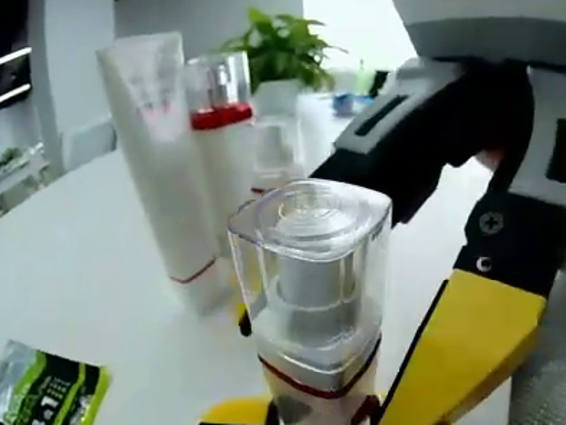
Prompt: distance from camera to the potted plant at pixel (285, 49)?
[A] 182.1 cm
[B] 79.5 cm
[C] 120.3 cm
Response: B

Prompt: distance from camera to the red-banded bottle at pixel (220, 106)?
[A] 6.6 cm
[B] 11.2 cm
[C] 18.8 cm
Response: C

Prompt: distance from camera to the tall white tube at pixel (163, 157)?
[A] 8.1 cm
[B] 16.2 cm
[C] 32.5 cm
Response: B

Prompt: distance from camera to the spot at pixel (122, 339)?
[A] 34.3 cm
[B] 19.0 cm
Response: B

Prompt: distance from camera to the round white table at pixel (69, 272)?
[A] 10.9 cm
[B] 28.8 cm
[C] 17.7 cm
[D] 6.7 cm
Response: B

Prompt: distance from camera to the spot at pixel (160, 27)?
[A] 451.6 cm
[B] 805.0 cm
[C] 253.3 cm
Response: C

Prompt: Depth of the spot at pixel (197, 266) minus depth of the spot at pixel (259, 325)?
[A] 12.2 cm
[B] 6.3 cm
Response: A

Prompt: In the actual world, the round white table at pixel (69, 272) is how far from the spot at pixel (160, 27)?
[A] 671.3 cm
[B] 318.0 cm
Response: B

